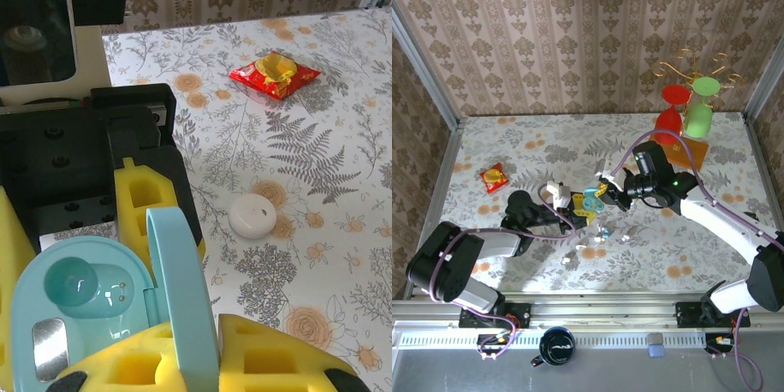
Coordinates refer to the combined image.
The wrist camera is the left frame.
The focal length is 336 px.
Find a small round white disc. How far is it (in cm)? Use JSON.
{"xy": [253, 215], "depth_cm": 33.9}
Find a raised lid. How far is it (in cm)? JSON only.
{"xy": [181, 282], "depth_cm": 6.8}
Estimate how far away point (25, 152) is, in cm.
12.1
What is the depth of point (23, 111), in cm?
12.0
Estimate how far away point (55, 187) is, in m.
0.14
